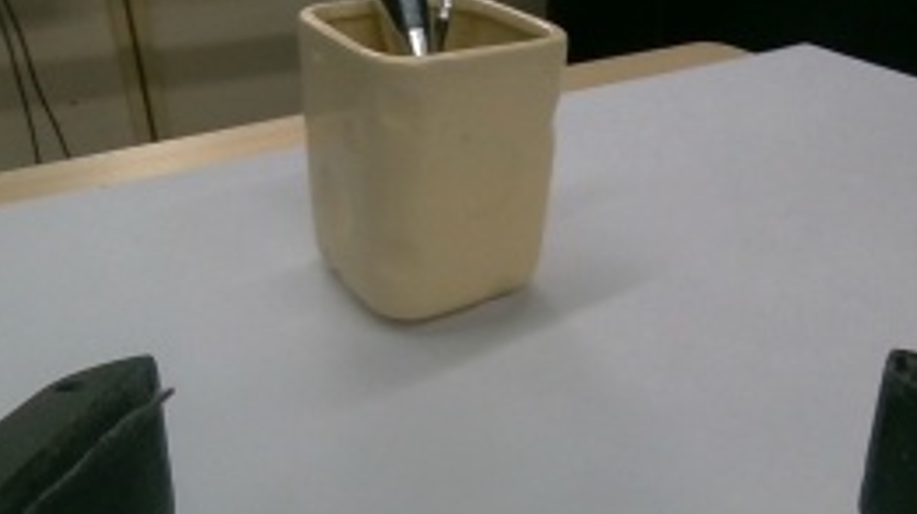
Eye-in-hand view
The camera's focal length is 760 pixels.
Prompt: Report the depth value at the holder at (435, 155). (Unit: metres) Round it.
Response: Around 0.26 m.

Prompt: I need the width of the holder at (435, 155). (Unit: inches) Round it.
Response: Close to 4 in.

